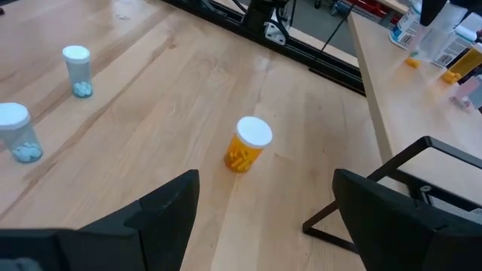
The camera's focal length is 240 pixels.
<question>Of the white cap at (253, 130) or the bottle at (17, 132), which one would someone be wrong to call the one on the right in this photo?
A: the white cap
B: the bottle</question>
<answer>B</answer>
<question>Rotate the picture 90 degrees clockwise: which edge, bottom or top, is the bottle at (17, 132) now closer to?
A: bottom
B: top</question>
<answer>B</answer>
